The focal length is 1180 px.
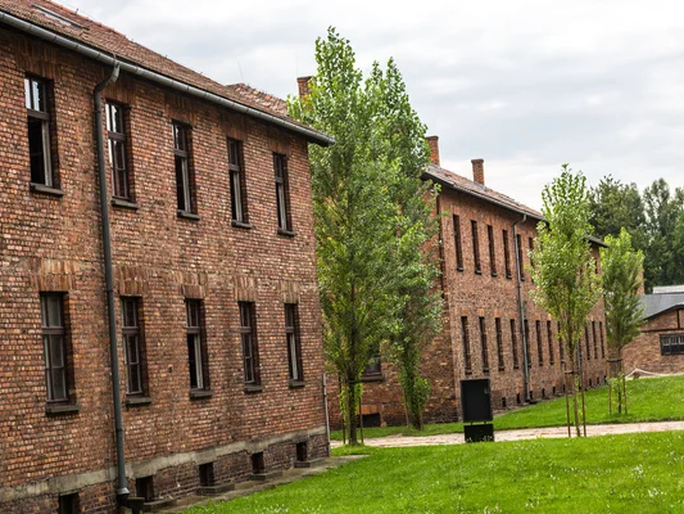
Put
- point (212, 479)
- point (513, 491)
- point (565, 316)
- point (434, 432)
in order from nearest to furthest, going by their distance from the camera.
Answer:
point (513, 491)
point (212, 479)
point (565, 316)
point (434, 432)

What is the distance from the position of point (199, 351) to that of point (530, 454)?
6163mm

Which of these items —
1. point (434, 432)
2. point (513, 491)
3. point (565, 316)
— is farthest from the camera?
point (434, 432)

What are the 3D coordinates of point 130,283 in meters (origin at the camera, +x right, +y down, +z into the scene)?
(-3.33, 0.41, 18.59)

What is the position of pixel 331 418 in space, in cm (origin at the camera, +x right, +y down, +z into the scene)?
(-32, 501, 3672)

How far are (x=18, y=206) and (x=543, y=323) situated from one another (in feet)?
120

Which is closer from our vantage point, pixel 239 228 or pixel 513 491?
pixel 513 491

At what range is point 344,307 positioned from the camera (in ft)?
90.1

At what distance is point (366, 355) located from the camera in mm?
27809

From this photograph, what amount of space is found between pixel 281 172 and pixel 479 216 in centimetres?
1850

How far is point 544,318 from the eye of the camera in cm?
5040

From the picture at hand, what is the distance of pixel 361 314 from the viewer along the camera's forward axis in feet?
90.1

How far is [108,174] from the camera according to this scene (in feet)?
60.7

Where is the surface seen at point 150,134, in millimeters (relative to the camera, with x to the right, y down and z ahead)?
(-3211, -2058, 19855)

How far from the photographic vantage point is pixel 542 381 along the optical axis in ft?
157

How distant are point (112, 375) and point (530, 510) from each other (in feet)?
21.9

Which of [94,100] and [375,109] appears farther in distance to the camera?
[375,109]

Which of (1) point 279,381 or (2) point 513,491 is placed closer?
(2) point 513,491

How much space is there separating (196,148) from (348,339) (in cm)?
787

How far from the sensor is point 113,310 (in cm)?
1789

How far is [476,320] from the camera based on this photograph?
40.4m

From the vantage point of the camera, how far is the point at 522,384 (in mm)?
44945

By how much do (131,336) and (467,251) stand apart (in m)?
22.9
